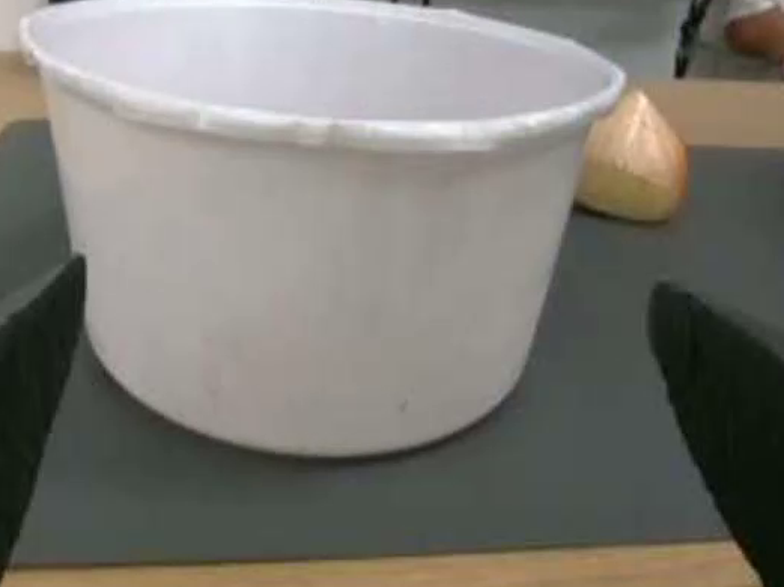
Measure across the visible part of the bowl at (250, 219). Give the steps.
True size ≈ 17.7 cm
Edges: (63, 201), (557, 250)
Apparent size = √((557 − 63)² + (250 − 201)²) = 496 px
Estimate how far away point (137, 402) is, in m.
0.281
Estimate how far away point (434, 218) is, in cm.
22.6
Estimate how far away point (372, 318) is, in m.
0.240
